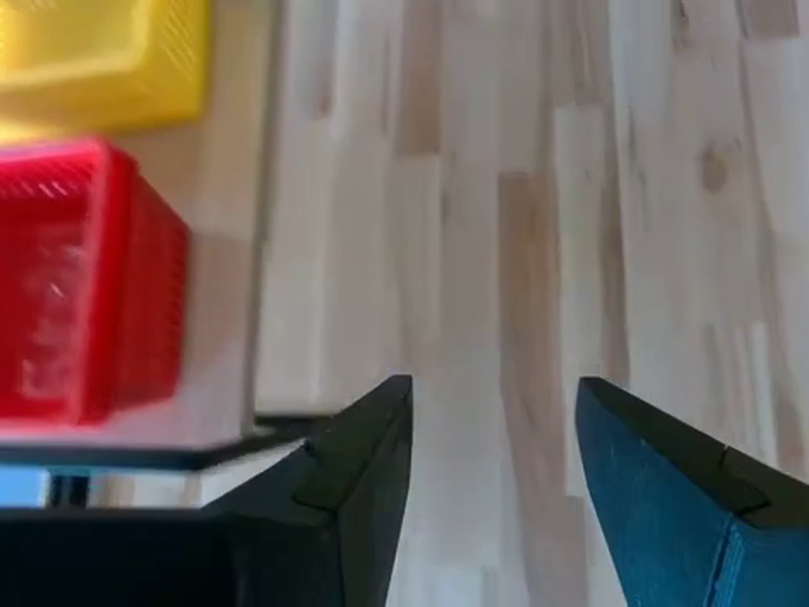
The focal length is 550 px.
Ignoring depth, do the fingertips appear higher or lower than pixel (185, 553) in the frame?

higher

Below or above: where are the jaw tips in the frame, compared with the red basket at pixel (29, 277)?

below

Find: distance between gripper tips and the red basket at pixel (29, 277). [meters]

0.282

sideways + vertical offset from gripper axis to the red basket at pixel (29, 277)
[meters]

0.227 left, then 0.023 down

